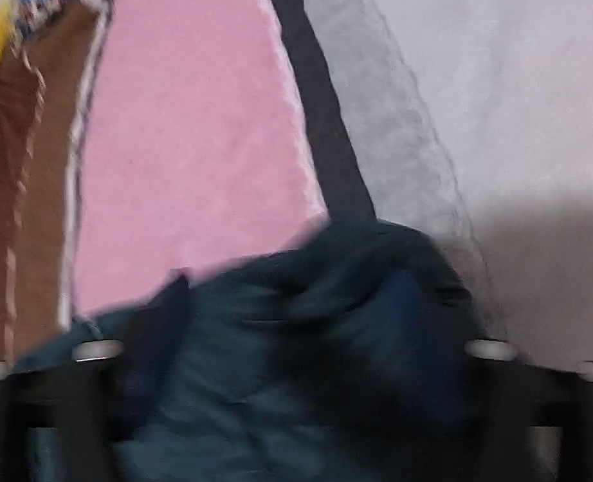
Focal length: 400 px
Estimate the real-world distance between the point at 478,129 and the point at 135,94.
0.389 m.
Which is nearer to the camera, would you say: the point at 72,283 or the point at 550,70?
The point at 550,70.
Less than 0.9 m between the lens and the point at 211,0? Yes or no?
Yes.
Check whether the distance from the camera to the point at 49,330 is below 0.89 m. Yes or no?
Yes.
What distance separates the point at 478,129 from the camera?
0.186 m.
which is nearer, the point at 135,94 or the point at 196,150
The point at 196,150.
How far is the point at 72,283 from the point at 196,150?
0.243 m.
